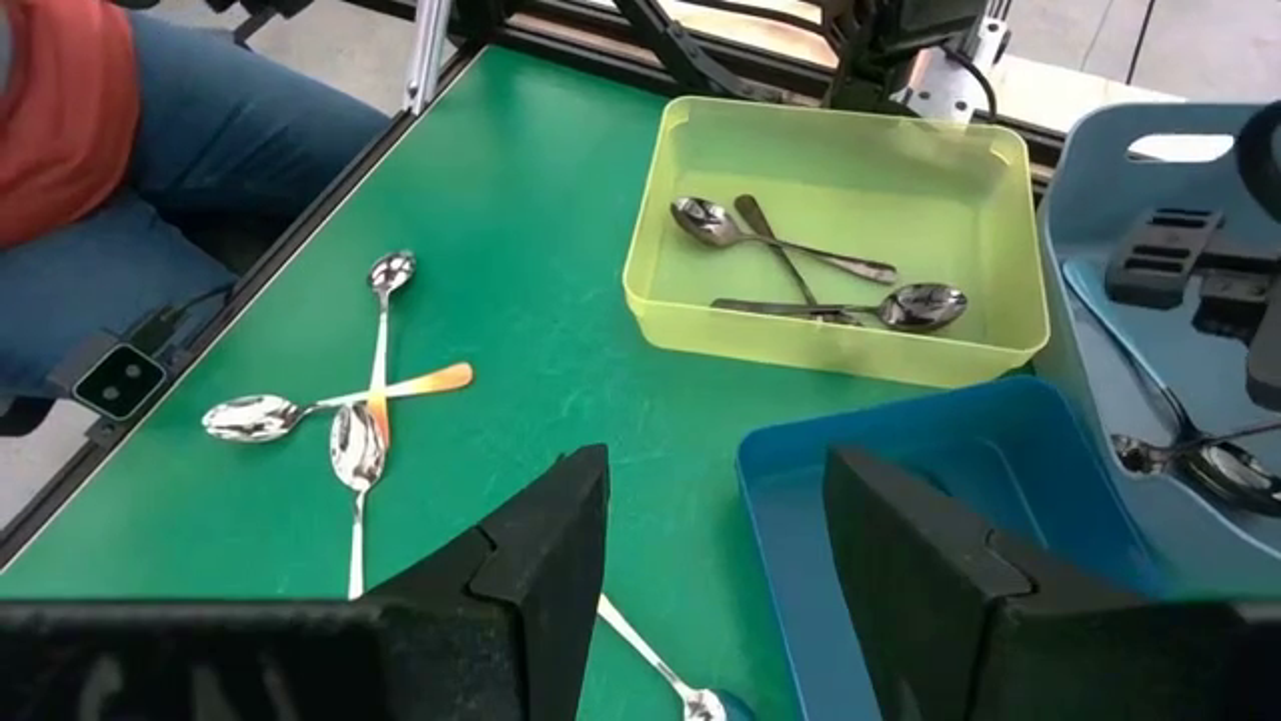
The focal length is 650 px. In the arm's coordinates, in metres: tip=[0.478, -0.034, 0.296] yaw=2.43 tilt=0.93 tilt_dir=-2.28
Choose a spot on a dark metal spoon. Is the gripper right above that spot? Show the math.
Dark metal spoon: pixel (701, 217)
Where the gripper would land: (665, 681)
Error right in the image ≈ 0.030 m
Error up in the image ≈ 0.307 m
Image right, in the arm's axes = (cos(yaw), sin(yaw)) = (cos(2.43), sin(2.43)) = (-0.757, 0.653)
Image up, in the arm's axes = (-sin(yaw), cos(yaw)) = (-0.653, -0.757)
Move = error right × image right + error up × image up = 0.030 × (-0.757, 0.653) + 0.307 × (-0.653, -0.757) = (-0.223, -0.213) m
Target = tip + move = (0.478, -0.034) + (-0.223, -0.213) = (0.255, -0.247) m
Length of the move = √((-0.223)² + (-0.213)²) = 0.308 m
Lined up (within 0.02 m)? 0.308 ≥ 0.02, so no
